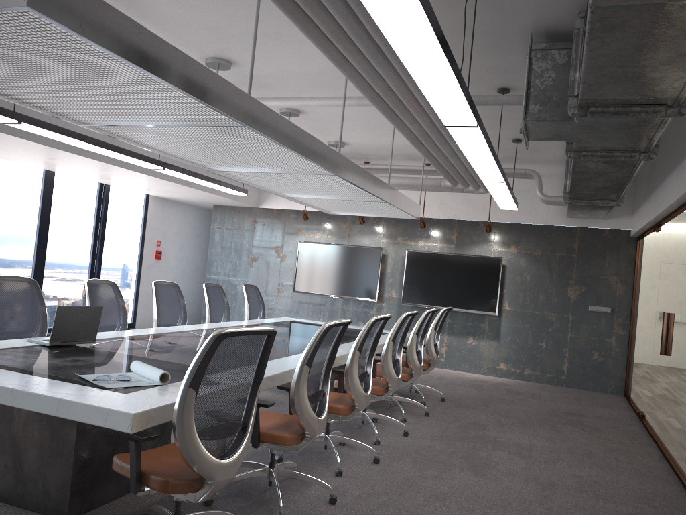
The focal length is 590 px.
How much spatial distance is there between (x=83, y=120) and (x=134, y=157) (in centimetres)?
247

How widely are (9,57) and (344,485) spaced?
10.6ft

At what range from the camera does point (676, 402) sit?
543 centimetres

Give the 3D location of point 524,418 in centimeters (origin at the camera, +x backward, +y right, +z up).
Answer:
(-678, 208, -183)

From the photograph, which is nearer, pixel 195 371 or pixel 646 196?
pixel 195 371

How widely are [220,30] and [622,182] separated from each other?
14.2 feet

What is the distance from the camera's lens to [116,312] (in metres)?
5.56

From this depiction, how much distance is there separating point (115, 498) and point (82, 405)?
109 centimetres

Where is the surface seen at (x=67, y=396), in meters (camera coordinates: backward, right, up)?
(-2.74, -1.27, -0.64)

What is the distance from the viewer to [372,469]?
4450 mm

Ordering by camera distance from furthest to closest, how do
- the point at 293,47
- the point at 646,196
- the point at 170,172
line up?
the point at 646,196, the point at 170,172, the point at 293,47

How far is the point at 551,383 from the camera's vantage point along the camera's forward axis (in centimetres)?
943

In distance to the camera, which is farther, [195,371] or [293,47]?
[293,47]

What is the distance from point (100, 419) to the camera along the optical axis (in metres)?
2.62

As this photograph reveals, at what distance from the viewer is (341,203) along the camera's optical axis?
24.6 ft

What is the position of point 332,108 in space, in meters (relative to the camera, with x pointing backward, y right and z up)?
(-6.96, -0.12, 1.75)

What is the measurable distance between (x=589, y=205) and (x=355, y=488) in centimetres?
563

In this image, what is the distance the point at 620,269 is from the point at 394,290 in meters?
3.60

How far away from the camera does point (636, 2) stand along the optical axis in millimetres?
2463

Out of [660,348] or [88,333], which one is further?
[660,348]

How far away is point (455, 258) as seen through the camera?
391 inches

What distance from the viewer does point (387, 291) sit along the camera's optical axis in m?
10.4

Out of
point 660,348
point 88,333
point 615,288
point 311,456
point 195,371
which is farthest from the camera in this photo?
point 615,288
